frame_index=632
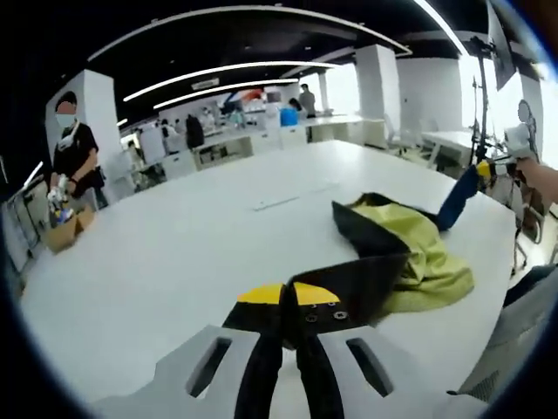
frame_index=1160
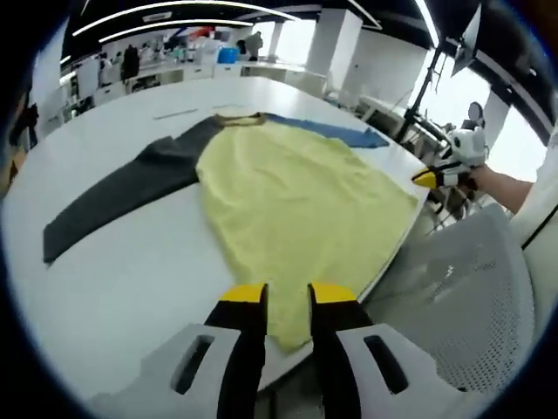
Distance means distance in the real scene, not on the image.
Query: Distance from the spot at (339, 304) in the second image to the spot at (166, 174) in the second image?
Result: 0.27 m.
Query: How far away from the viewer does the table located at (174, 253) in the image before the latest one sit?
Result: 0.36 m.
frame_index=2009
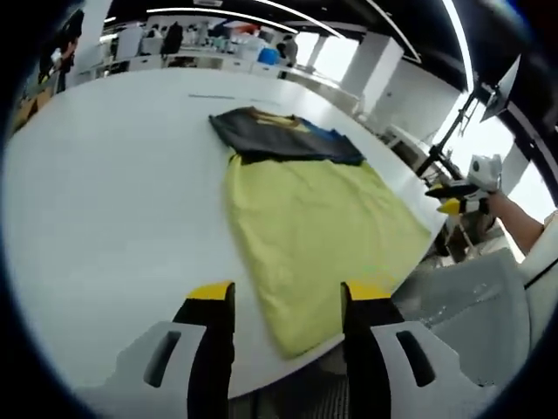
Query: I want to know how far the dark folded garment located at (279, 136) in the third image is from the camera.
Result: 0.33 m.
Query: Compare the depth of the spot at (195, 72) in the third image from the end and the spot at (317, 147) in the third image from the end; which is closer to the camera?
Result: The spot at (317, 147) in the third image from the end.
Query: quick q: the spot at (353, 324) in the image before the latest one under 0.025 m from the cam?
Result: No.
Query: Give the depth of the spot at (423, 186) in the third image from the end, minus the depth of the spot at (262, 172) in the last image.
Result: 0.26 m.
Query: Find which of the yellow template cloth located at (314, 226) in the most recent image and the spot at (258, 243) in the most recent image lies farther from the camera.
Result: The yellow template cloth located at (314, 226) in the most recent image.
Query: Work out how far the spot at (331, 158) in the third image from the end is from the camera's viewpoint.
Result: 0.82 m.
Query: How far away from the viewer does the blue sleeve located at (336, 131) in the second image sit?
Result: 0.49 m.
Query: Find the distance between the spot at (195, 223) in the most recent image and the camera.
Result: 0.16 m.
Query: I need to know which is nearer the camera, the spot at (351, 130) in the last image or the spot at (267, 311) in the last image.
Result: The spot at (267, 311) in the last image.
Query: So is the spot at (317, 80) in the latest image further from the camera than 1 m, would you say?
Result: Yes.
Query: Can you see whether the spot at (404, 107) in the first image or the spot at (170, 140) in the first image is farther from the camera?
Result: The spot at (404, 107) in the first image.
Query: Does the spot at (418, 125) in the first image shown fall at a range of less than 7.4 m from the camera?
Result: Yes.
